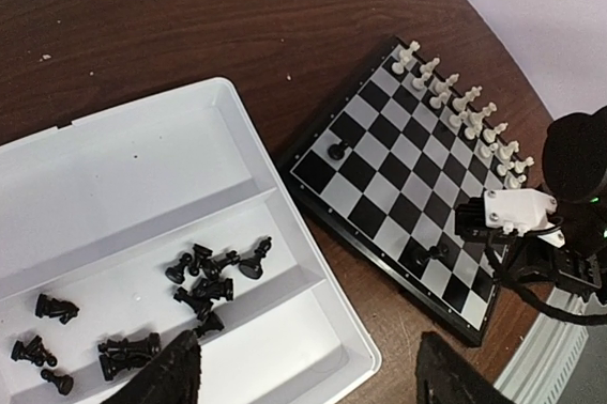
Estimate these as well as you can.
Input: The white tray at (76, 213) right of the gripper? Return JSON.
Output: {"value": false}
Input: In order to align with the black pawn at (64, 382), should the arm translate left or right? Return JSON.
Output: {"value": "left"}
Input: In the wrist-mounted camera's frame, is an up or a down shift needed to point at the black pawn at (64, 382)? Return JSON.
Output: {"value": "down"}
